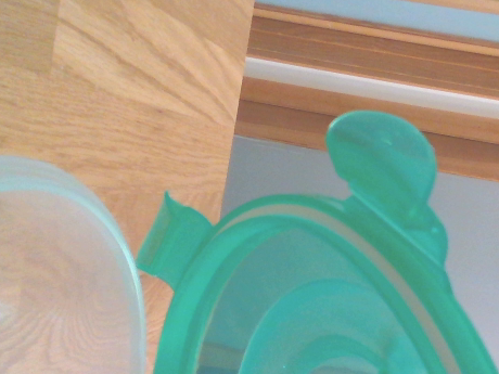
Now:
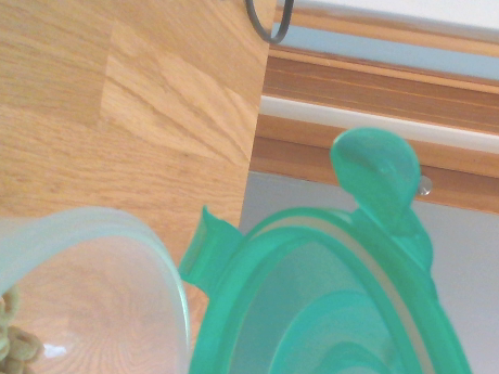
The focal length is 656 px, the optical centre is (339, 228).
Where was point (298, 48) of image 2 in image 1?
[298, 9]
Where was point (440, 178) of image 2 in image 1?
[444, 145]
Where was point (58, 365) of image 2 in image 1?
[11, 337]
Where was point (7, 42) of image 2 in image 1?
out of view
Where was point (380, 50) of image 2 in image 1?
[382, 11]
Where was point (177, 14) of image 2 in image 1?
out of view
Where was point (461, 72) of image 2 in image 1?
[466, 34]
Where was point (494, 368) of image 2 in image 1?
[495, 337]
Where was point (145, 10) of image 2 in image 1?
out of view
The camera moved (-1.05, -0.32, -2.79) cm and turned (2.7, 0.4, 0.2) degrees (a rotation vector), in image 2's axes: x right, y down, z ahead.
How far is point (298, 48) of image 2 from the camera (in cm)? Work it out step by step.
Match in image 1: (298, 9)
Lens distortion: small
Corrected for the turn = (298, 9) rotated by (-2.7, -0.4, -0.2) degrees = (293, 43)
Disparity in x = 293 - 298 = -5 px, too small to triangulate
Depth ~ 157.5 cm
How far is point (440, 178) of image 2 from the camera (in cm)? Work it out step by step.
Match in image 1: (444, 145)
Lens distortion: small
Corrected for the turn = (444, 145) rotated by (-2.7, -0.4, -0.2) degrees = (439, 176)
Disparity in y = 176 - 178 = -2 px, too small to triangulate
Depth ~ 204.3 cm
